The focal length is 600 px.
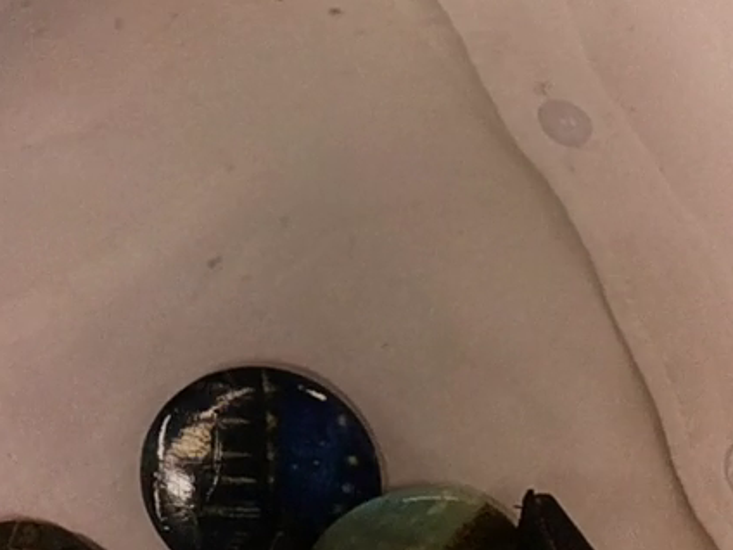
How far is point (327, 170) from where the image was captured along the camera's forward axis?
0.12m

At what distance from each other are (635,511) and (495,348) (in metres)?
0.04

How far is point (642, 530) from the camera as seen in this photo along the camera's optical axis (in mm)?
104

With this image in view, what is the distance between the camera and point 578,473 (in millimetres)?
106

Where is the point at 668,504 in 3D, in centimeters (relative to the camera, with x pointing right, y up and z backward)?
(6.1, -4.8, -10.5)

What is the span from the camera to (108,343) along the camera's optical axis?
108 mm

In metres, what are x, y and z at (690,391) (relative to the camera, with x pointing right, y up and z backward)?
(0.066, -0.025, -0.108)

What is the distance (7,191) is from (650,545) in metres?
0.15

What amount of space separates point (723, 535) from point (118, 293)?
0.13 m

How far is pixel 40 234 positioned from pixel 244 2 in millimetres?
68

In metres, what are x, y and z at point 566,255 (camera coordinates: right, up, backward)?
(0.039, 0.004, -0.113)

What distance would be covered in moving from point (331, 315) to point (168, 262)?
0.03 meters

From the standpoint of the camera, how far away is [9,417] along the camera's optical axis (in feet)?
0.34

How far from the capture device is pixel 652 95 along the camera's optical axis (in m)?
0.12

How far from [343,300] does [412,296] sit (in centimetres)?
1.3

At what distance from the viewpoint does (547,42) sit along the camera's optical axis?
0.12 metres

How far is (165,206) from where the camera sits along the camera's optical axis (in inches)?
4.47

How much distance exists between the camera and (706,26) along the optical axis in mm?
120
